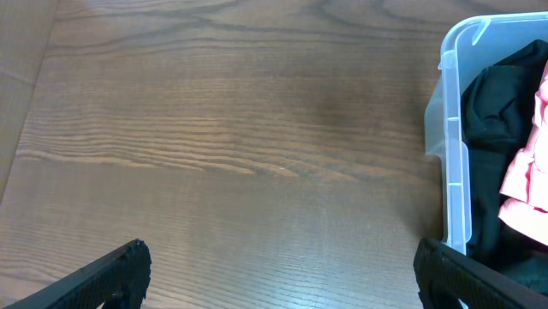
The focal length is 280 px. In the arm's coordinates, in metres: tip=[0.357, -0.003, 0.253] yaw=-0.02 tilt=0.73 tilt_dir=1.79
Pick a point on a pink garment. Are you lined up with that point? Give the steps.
Pink garment: pixel (524, 209)
Where the gripper would land, going straight down: (319, 233)
Error right in the picture: about 0.174 m
Error up in the picture: about 0.022 m
Picture right, in the arm's axes = (cos(yaw), sin(yaw)) = (cos(-0.02), sin(-0.02)) = (1.000, -0.020)
Picture up, in the arm's axes = (-sin(yaw), cos(yaw)) = (0.020, 1.000)
Move = error right * picture right + error up * picture up = 0.174 * (1.000, -0.020) + 0.022 * (0.020, 1.000) = (0.174, 0.019) m
Target = tip + move = (0.357, -0.003) + (0.174, 0.019) = (0.531, 0.016) m
Length of the move = sqrt(0.174^2 + 0.019^2) = 0.175 m
Lined up (within 0.02 m)? 0.175 >= 0.02, so no
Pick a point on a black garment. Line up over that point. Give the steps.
Black garment: pixel (497, 99)
Where the gripper would land, going straight down: (319, 233)
Error right in the picture: about 0.171 m
Error up in the picture: about 0.120 m
Picture right, in the arm's axes = (cos(yaw), sin(yaw)) = (cos(-0.02), sin(-0.02)) = (1.000, -0.020)
Picture up, in the arm's axes = (-sin(yaw), cos(yaw)) = (0.020, 1.000)
Move = error right * picture right + error up * picture up = 0.171 * (1.000, -0.020) + 0.120 * (0.020, 1.000) = (0.173, 0.117) m
Target = tip + move = (0.357, -0.003) + (0.173, 0.117) = (0.530, 0.114) m
Length of the move = sqrt(0.173^2 + 0.117^2) = 0.209 m
Lined up before moving (within 0.02 m)? 0.209 >= 0.02, so no
